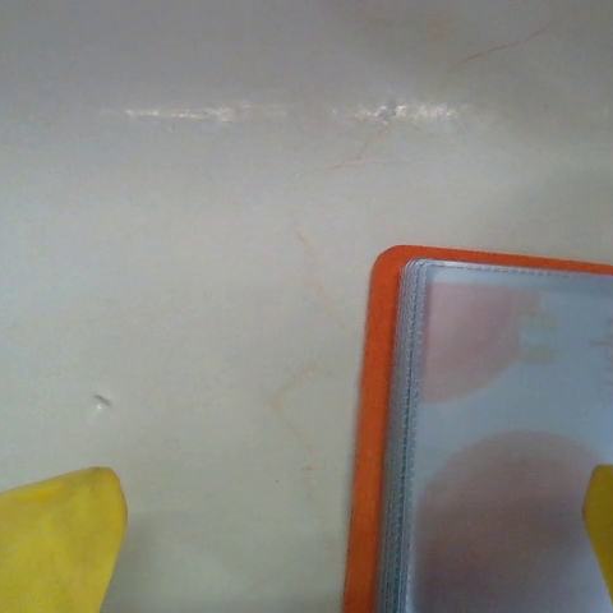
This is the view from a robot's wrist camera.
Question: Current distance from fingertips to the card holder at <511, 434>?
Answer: 4.7 cm

